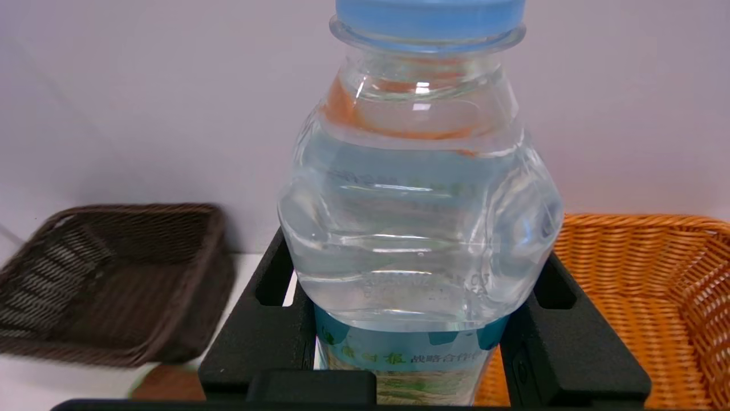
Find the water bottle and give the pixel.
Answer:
(422, 228)

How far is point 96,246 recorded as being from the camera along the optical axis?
0.551 metres

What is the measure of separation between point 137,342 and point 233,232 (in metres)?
0.178

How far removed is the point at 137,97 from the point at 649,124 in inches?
18.38

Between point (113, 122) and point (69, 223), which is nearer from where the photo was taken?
point (113, 122)

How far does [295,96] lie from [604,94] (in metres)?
0.253

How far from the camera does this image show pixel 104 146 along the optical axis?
43.5 cm

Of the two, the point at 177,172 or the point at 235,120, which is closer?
the point at 235,120

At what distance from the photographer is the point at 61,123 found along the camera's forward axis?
0.422 meters

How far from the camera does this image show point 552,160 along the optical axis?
13.02 inches

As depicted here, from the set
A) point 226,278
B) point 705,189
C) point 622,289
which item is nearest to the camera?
point 705,189

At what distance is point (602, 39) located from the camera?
0.835 ft

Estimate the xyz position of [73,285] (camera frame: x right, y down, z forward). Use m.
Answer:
(-0.423, 0.112, 0.527)

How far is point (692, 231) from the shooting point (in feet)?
1.065

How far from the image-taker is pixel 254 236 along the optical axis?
505mm

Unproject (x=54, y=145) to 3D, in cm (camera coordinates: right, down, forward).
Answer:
(-38.7, -7.7, 45.2)

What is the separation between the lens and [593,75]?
0.273 metres

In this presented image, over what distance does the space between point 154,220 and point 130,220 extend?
0.042m
